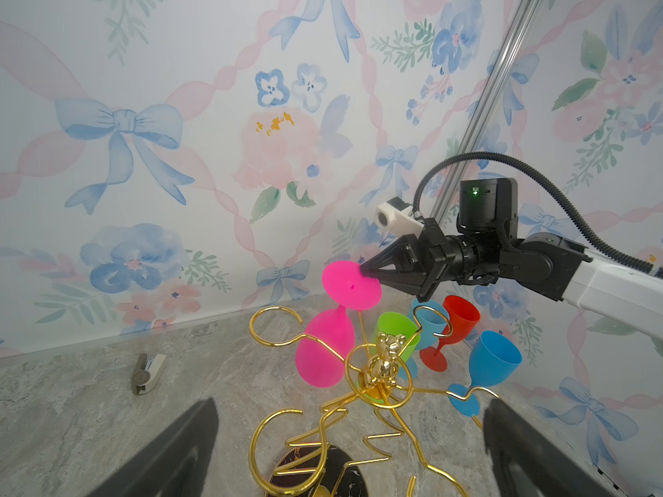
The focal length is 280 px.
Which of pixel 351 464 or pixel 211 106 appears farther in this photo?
pixel 211 106

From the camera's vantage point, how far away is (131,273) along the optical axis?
1.759ft

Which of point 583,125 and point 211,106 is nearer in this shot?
point 211,106

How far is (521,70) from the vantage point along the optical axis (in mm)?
688

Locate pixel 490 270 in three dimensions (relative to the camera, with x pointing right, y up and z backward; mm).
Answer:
(215, -29, -359)

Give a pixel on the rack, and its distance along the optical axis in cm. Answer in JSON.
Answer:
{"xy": [384, 361], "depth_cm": 24.5}

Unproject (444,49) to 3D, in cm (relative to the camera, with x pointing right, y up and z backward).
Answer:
(26.1, 42.7, -62.9)

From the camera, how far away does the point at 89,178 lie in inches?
17.31

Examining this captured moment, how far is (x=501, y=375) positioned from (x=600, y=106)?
57.6 centimetres

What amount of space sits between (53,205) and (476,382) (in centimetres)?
78.7

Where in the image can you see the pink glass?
(324, 353)

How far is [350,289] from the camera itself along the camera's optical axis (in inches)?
13.06

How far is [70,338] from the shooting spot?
535mm

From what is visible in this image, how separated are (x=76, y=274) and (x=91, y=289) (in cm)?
3.5

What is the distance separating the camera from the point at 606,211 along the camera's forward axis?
55.9cm

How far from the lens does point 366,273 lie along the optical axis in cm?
35.3

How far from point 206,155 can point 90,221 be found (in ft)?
0.655

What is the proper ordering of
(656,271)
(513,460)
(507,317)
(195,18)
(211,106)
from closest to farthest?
1. (513,460)
2. (656,271)
3. (195,18)
4. (211,106)
5. (507,317)

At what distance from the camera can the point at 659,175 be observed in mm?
491
